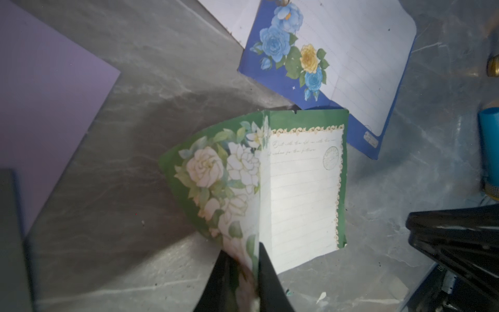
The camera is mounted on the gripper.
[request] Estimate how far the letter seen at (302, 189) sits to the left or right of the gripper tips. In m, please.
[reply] 0.048 m to the right to line up with the letter seen at (302, 189).
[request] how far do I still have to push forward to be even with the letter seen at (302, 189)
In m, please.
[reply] The letter seen at (302, 189) is 0.054 m ahead.
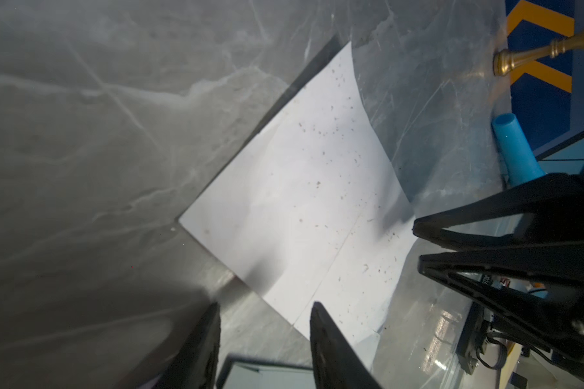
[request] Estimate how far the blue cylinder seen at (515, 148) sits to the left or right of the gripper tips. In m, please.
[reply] 0.341 m to the right to line up with the blue cylinder seen at (515, 148).
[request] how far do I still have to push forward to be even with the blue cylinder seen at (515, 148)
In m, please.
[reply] The blue cylinder seen at (515, 148) is 0.229 m ahead.
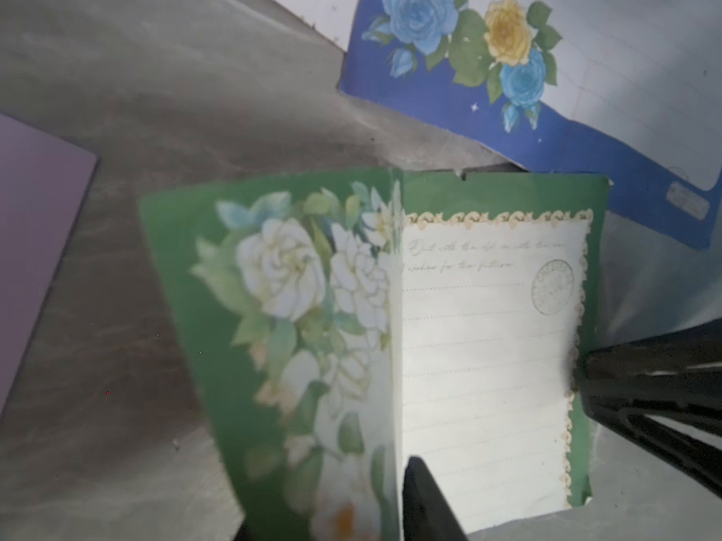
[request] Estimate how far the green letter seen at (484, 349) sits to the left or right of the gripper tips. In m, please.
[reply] 0.047 m to the right to line up with the green letter seen at (484, 349).
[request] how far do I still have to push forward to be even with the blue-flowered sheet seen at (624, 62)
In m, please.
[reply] The blue-flowered sheet seen at (624, 62) is 0.094 m ahead.
